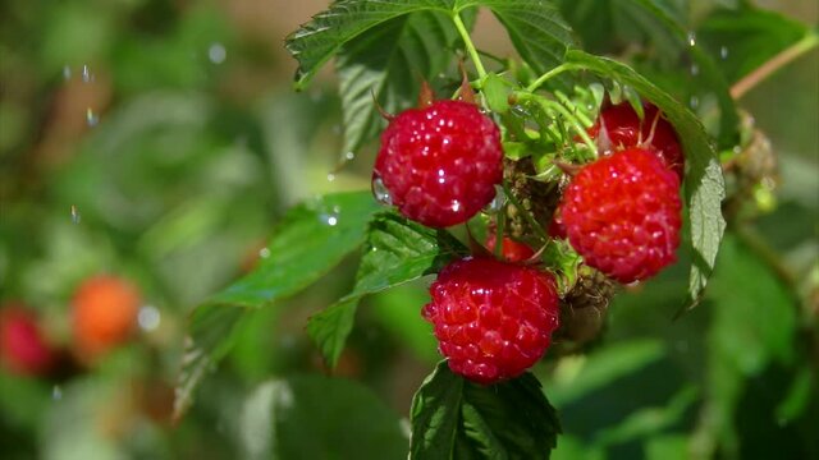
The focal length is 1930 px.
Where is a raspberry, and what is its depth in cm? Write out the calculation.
Position in the image: (492, 317)
Endpoints: (422, 311), (557, 323)
Size in the image = √((557 − 422)² + (323 − 311)²) = 136 px
Physical size ≈ 1.8 cm
Distance from the camera = focal length × physical size / size in the image = 1930 × 1.8 / 136 = 25.5 cm
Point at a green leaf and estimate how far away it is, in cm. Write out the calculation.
Position in the image: (695, 170)
Endpoints: (613, 60), (713, 267)
Size in the image = √((713 − 613)² + (267 − 60)²) = 230 px
Physical size ≈ 3.1 cm
Distance from the camera = focal length × physical size / size in the image = 1930 × 3.1 / 230 = 26.0 cm
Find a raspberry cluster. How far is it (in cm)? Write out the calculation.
Position in the image: (576, 211)
Endpoints: (399, 211), (681, 206)
Size in the image = √((681 − 399)² + (211 − 206)²) = 282 px
Physical size ≈ 3.7 cm
Distance from the camera = focal length × physical size / size in the image = 1930 × 3.7 / 282 = 25.3 cm
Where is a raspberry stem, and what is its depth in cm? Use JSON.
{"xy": [469, 45], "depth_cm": 26.8}
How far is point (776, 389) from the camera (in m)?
0.39
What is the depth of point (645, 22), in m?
0.35
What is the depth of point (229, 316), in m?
0.33
